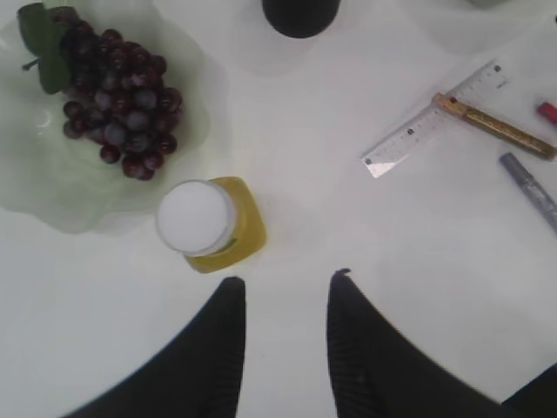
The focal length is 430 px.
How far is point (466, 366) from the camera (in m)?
0.406
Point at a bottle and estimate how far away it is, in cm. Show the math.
Position in the image: (297, 17)
Edge pixels: (268, 19), (333, 19)
Apparent size = 333 - 268 = 65 px
Real size ≈ 6.6 cm
Depth = focal length × real size / apparent size = 430 × 6.6 / 65 = 43.7 cm
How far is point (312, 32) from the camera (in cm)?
43.7
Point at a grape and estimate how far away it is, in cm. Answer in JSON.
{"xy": [144, 97], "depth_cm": 36.1}
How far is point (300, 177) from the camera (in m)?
0.429
